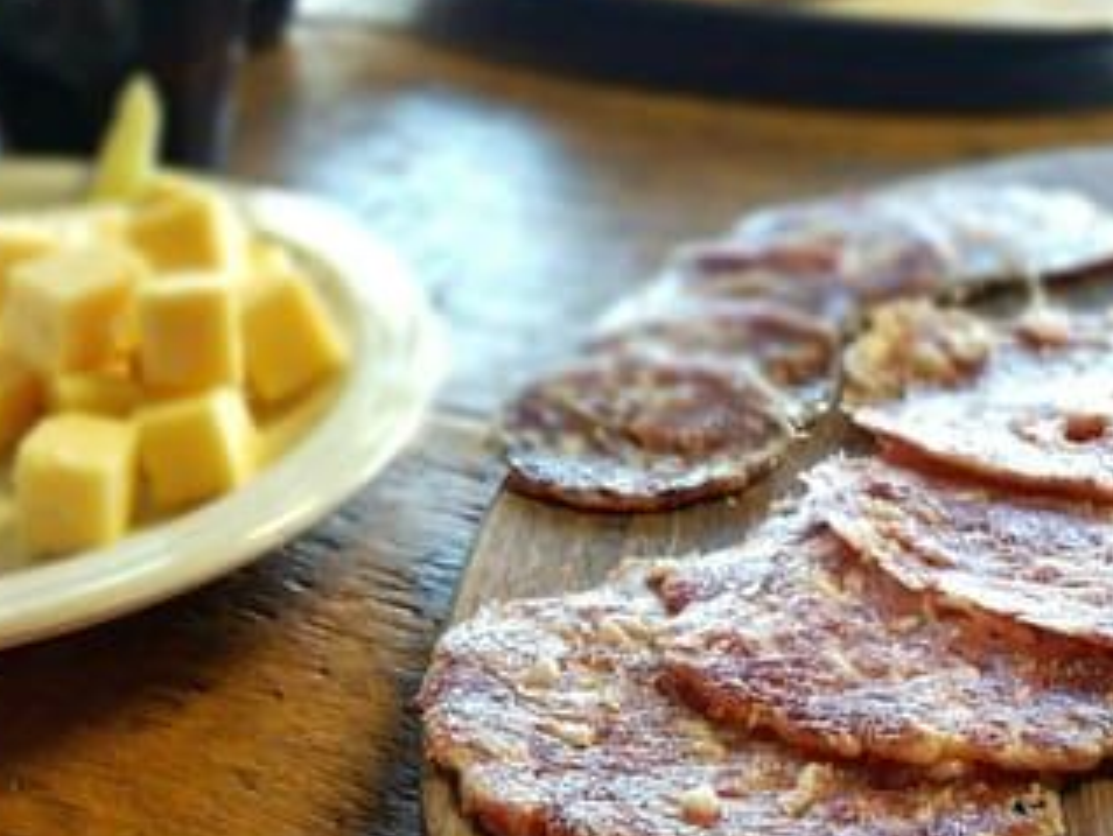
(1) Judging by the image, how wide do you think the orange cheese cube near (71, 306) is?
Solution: 21 mm
